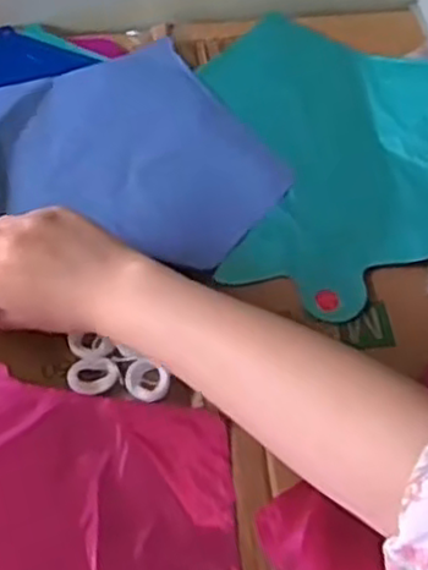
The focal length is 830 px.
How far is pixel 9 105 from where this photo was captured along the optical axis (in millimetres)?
616

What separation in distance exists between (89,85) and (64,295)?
230 millimetres

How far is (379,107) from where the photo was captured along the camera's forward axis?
634 mm

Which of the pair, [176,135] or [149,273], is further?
[176,135]

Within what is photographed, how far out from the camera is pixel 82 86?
0.628 meters

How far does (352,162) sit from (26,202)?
0.778 feet

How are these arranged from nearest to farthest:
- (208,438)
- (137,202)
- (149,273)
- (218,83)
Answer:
(149,273) → (208,438) → (137,202) → (218,83)

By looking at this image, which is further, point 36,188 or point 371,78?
point 371,78

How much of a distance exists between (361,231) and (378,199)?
32 millimetres

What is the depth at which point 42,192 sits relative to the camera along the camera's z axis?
0.578 meters

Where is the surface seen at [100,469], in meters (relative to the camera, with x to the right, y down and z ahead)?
(-0.066, 0.107, 0.489)

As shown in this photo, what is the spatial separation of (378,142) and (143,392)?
0.862 feet

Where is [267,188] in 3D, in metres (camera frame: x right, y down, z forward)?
(0.038, -0.069, 0.594)

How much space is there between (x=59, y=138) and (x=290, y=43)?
0.209 metres

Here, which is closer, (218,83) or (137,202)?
(137,202)

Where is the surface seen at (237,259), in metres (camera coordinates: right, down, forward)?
(0.016, -0.017, 0.562)

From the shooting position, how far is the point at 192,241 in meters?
0.561

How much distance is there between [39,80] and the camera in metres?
0.631

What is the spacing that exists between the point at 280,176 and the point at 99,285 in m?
0.199

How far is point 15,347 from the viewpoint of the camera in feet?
1.722

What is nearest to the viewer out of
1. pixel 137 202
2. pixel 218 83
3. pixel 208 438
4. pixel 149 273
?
pixel 149 273

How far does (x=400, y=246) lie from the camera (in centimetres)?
56.7

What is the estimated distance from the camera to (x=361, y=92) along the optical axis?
64.4 centimetres
